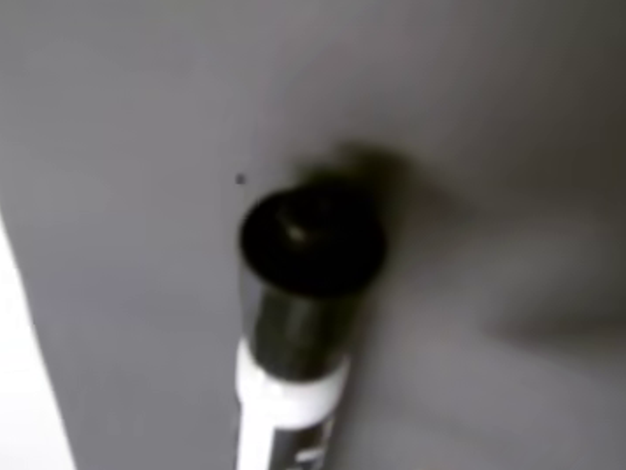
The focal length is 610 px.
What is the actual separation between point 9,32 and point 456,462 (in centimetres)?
10.6

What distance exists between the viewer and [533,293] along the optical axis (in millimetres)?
82

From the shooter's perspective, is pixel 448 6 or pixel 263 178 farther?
pixel 263 178

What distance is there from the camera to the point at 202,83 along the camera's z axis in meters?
0.076

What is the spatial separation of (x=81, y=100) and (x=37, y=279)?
0.053 metres

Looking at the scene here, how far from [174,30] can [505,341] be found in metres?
0.063

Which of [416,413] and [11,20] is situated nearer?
[11,20]

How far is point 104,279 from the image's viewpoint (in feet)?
0.385

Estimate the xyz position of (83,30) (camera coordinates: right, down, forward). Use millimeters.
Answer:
(-28, -25, 77)

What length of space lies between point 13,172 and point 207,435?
81 mm

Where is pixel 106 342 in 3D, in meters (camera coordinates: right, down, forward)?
(-0.043, 0.023, 0.136)

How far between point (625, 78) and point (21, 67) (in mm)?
76

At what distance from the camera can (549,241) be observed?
7.5 centimetres

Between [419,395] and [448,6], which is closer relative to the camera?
[448,6]

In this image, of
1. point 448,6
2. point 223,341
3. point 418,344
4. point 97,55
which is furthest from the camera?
point 223,341

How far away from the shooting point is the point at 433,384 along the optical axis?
106 mm

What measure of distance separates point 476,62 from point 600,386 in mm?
57

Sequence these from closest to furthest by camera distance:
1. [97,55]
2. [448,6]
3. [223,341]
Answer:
[448,6]
[97,55]
[223,341]

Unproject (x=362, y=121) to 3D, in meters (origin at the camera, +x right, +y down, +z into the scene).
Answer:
(0.006, -0.014, 0.072)

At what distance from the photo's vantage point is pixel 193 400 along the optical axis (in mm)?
143

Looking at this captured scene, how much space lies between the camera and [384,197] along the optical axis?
0.079m

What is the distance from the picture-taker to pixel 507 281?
8.2cm

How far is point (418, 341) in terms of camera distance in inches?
3.89
